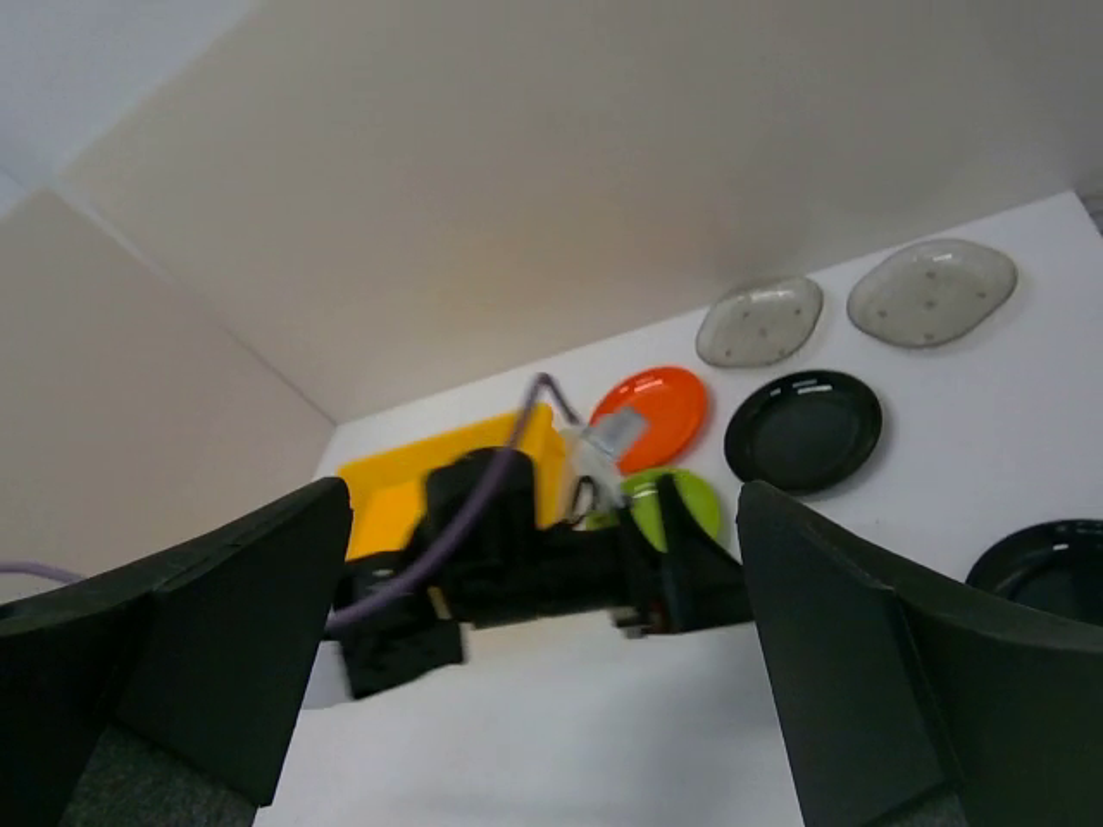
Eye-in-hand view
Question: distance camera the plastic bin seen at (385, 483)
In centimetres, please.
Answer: I'd estimate 97.7 centimetres.

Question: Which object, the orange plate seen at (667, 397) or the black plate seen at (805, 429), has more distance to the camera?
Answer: Looks like the orange plate.

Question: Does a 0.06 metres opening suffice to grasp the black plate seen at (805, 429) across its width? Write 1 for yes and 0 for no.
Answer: 0

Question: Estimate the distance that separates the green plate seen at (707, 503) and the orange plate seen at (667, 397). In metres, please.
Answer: My estimate is 0.169 metres.

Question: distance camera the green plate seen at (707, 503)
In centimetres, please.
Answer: Depth: 66.1 centimetres.

